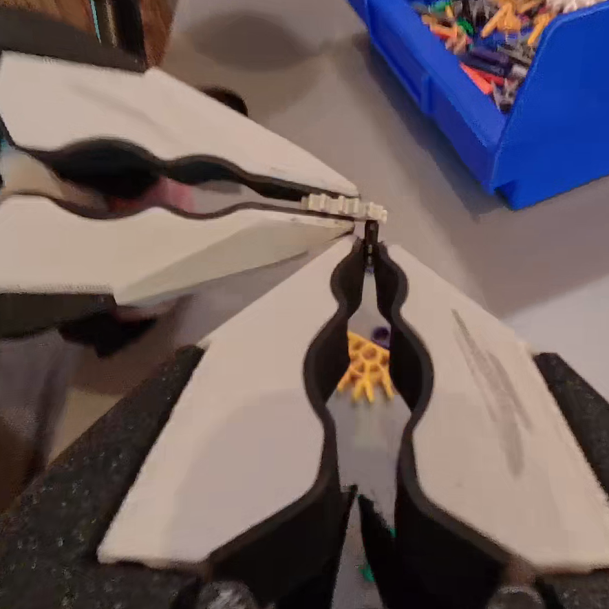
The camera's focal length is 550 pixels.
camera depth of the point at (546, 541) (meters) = 0.062
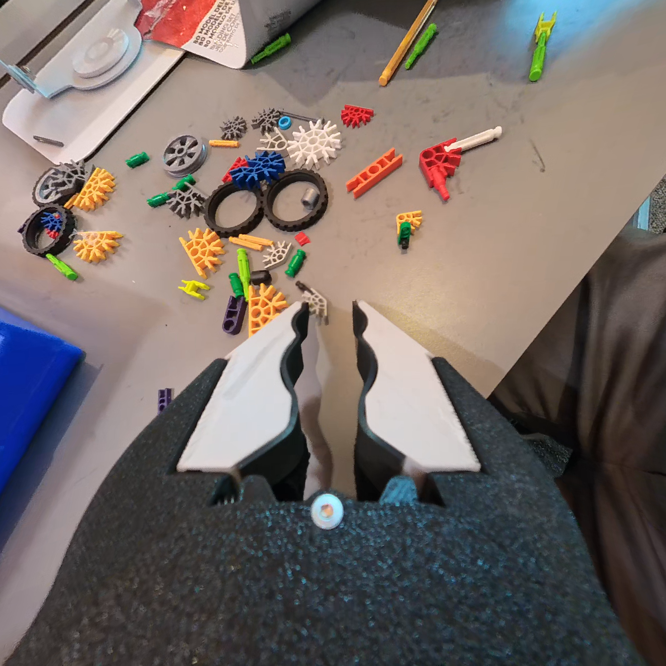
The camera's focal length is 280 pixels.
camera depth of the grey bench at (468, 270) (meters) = 0.151
